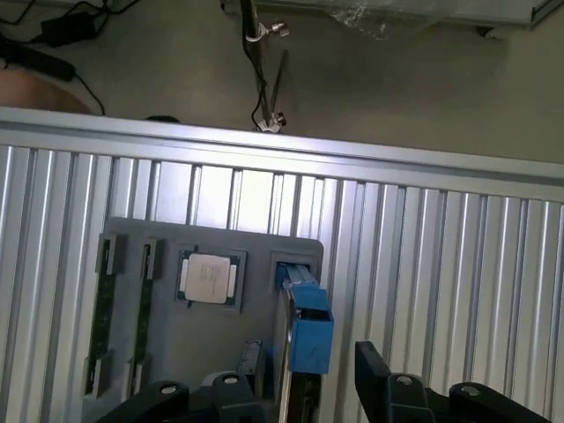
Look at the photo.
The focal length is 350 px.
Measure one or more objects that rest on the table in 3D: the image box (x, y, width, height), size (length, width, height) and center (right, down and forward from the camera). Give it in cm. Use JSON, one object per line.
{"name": "gray plastic board", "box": [83, 218, 240, 202], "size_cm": [19.9, 18.6, 1.6], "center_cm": [-7.4, 10.8, 31.6]}

